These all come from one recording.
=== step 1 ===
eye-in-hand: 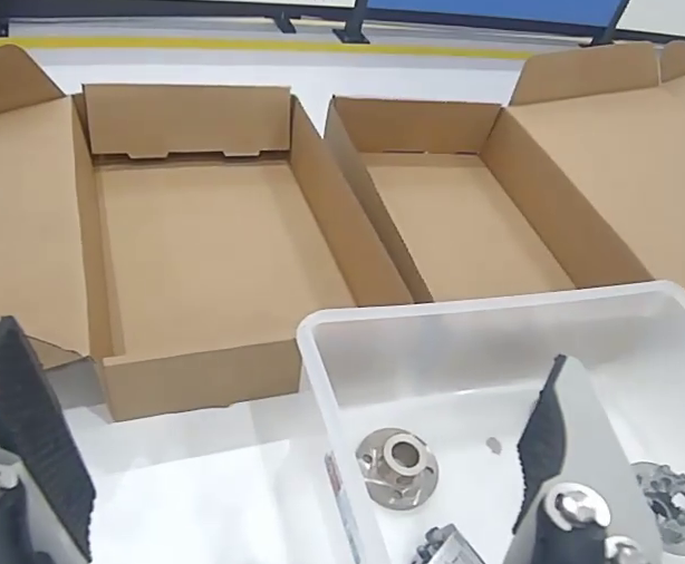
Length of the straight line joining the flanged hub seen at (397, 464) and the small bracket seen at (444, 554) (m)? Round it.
0.06
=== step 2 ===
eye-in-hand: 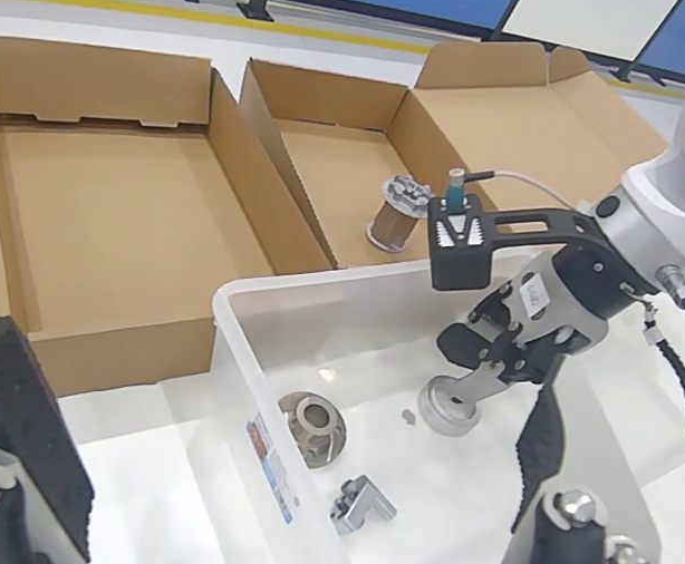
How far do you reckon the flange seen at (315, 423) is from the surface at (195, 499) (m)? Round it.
0.10
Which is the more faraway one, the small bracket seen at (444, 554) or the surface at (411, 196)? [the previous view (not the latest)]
surface at (411, 196)
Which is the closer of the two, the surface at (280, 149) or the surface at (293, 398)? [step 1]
surface at (293, 398)
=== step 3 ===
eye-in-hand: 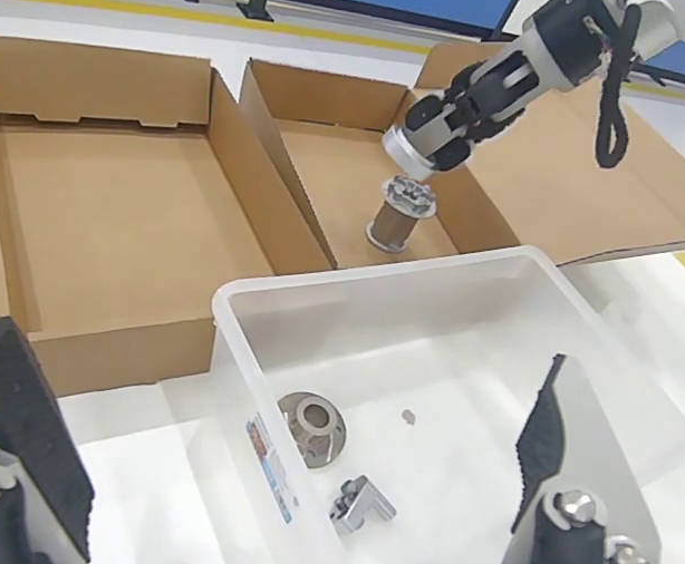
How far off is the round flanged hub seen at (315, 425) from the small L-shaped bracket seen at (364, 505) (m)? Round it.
0.06
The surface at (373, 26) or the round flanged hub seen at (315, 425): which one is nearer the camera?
round flanged hub seen at (315, 425)
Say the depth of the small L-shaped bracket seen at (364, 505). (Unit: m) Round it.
0.34
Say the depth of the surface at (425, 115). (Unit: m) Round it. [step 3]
0.41
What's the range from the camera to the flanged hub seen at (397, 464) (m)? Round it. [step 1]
0.35
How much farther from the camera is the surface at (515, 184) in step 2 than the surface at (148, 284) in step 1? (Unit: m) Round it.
0.17
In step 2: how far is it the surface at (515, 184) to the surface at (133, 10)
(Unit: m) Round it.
1.68
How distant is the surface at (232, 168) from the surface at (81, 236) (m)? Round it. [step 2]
0.17
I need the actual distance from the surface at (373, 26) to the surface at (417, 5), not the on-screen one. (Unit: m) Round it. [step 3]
0.23
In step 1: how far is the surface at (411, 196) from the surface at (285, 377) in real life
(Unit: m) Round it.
0.29
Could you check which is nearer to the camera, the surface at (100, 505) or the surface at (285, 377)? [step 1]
surface at (100, 505)
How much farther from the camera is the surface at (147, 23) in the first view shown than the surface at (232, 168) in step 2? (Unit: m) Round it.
1.36
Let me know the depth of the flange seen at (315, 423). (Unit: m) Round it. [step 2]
0.38
